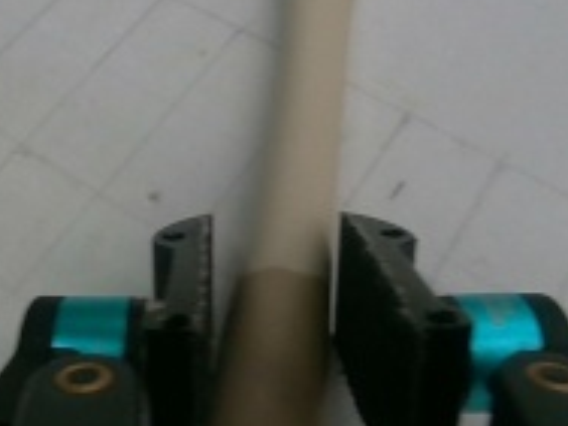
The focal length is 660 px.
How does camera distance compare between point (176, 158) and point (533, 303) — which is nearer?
point (533, 303)

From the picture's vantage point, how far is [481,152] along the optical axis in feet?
0.427

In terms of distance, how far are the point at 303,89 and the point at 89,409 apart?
85mm

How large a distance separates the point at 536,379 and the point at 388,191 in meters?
0.060

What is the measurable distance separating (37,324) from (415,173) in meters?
0.077

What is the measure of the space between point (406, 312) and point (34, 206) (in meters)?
0.076

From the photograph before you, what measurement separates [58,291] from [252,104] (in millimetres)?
52

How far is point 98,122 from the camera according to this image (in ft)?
0.418

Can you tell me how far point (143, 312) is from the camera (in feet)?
0.252

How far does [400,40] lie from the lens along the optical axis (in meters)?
0.142

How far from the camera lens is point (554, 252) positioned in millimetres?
121

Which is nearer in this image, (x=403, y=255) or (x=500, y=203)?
(x=403, y=255)

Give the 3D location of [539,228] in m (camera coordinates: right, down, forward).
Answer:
(0.045, 0.003, 0.123)

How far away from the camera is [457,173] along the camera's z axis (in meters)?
0.127

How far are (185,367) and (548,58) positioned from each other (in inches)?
4.25

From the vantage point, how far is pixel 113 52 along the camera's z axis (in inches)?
5.35

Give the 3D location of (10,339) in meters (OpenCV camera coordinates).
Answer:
(-0.046, 0.021, 0.106)

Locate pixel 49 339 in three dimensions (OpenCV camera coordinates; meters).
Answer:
(-0.028, 0.015, 0.074)

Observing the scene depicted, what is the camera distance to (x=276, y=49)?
0.455 feet

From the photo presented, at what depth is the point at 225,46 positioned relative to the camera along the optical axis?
0.454 feet
